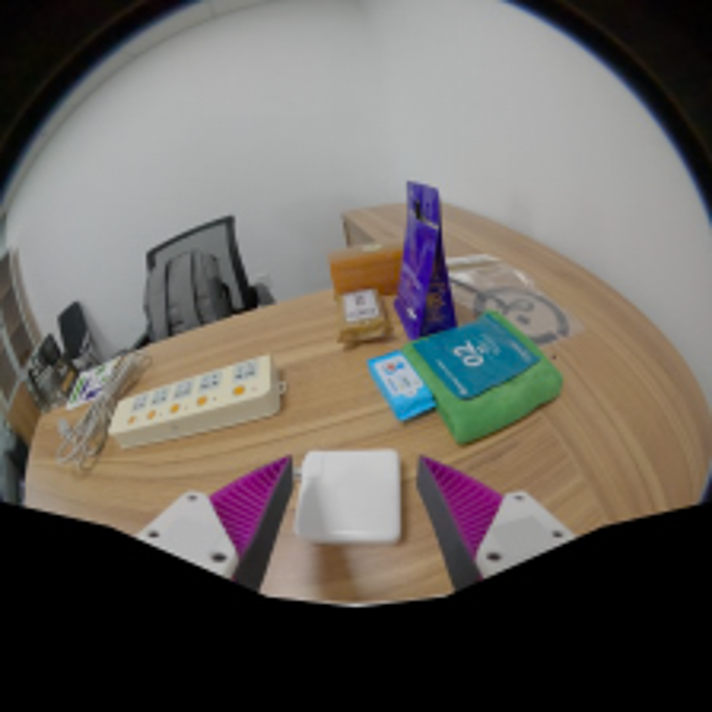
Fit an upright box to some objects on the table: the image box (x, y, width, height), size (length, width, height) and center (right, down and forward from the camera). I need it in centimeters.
1. green towel: [404, 312, 159, 133], [15.7, 8.8, 2.8], [13.8, 3.4, 25.9] cm
2. blue packet: [369, 350, 66, 70], [8.1, 4.2, 2.0], [4.5, 3.3, 28.7] cm

